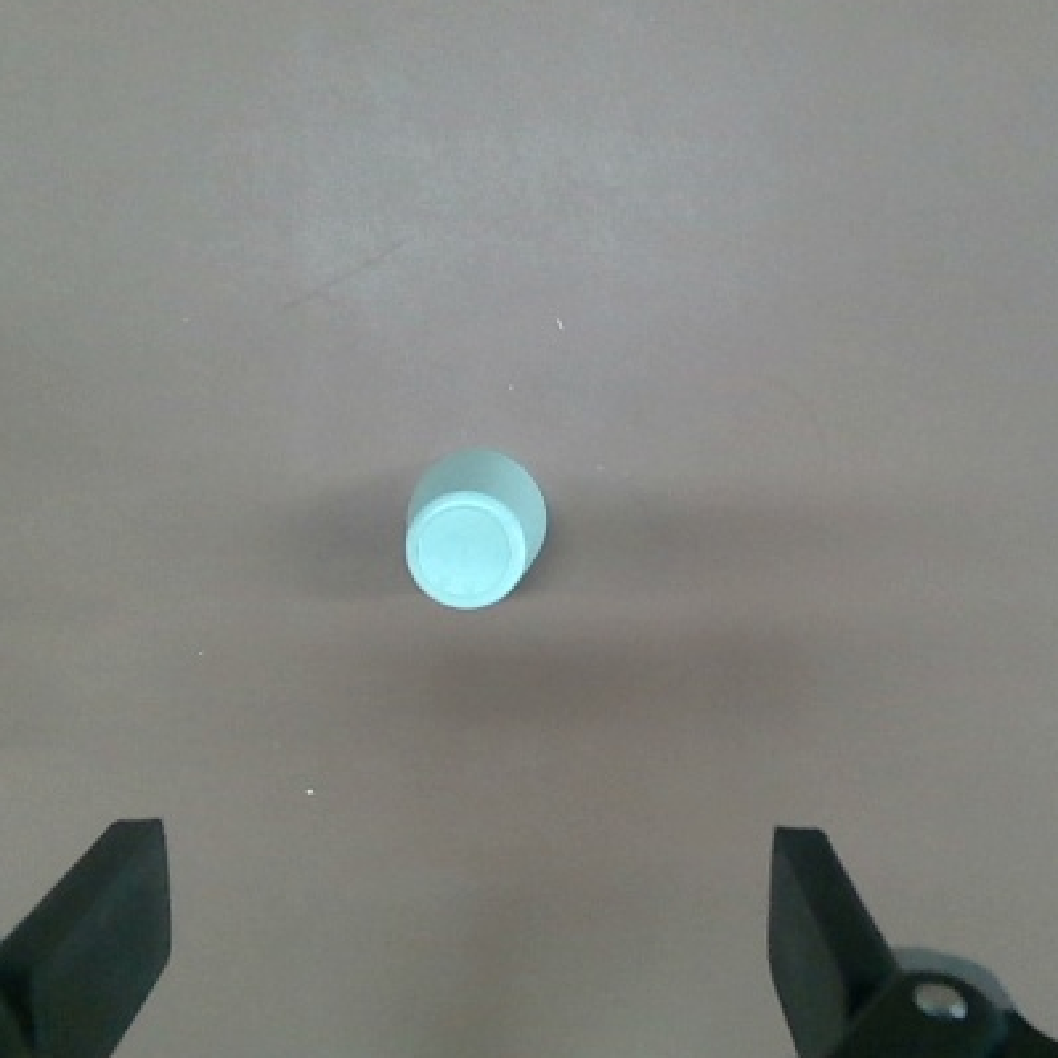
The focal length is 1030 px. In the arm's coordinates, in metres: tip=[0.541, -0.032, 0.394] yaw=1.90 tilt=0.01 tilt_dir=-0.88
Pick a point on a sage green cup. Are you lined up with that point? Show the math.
Sage green cup: pixel (475, 534)
Spot straight below the gripper: (523, 524)
Error right in the picture ≈ -0.021 m
Error up in the picture ≈ -0.003 m
Picture right, in the arm's axes = (cos(yaw), sin(yaw)) = (cos(1.90), sin(1.90)) = (-0.323, 0.946)
Picture up, in the arm's axes = (-sin(yaw), cos(yaw)) = (-0.946, -0.323)
Move = error right × picture right + error up × picture up = -0.021 × (-0.323, 0.946) + (-0.003) × (-0.946, -0.323) = (0.010, -0.019) m
Target = tip + move = (0.541, -0.032) + (0.010, -0.019) = (0.551, -0.051) m
Distance to move = √(0.010² + (-0.019)²) = 0.021 m
Lined up (within 0.02 m)? 0.021 ≥ 0.02, so no
